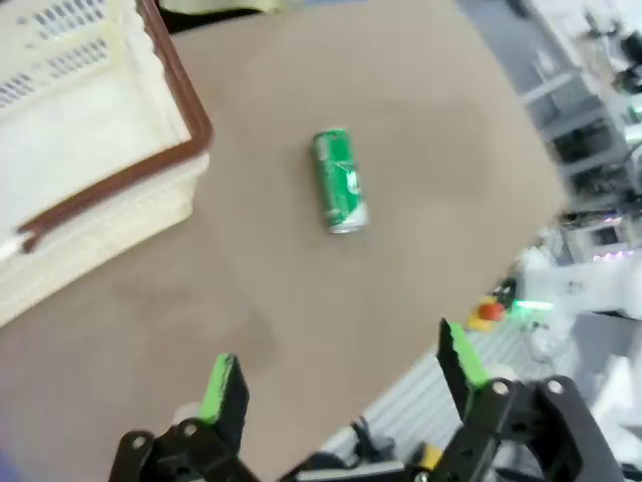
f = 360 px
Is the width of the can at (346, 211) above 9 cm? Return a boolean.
False
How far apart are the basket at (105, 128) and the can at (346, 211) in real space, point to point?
33.0 cm.
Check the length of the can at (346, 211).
14.0 cm.
